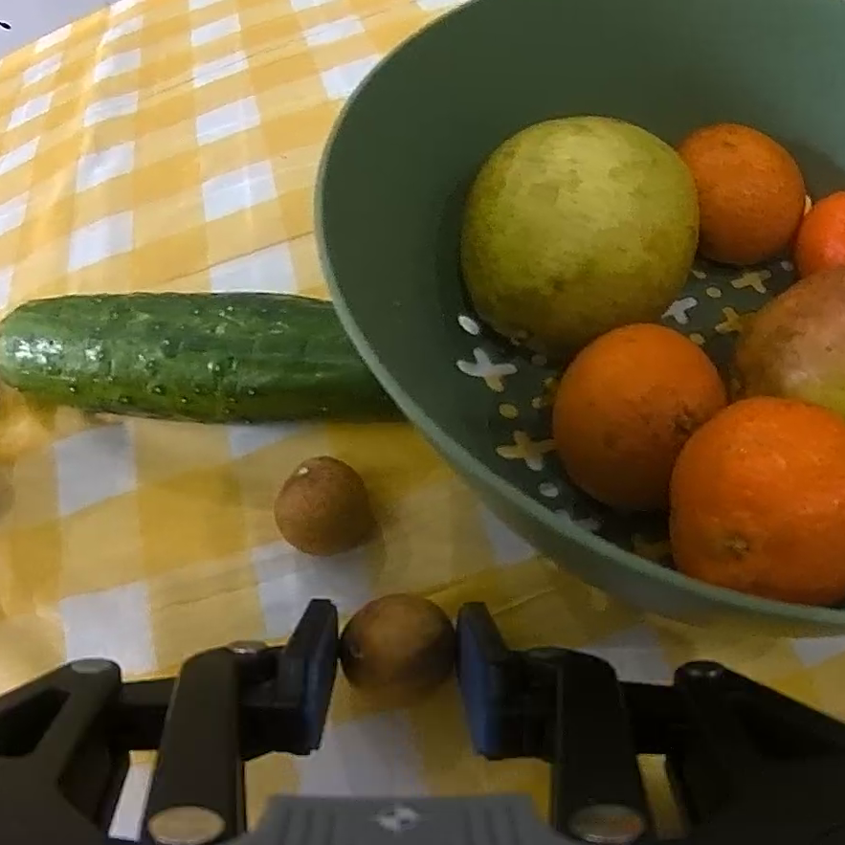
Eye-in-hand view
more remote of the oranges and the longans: The longans.
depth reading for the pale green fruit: 0.16 meters.
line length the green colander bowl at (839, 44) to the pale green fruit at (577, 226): 0.12 meters.
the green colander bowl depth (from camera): 0.16 meters.
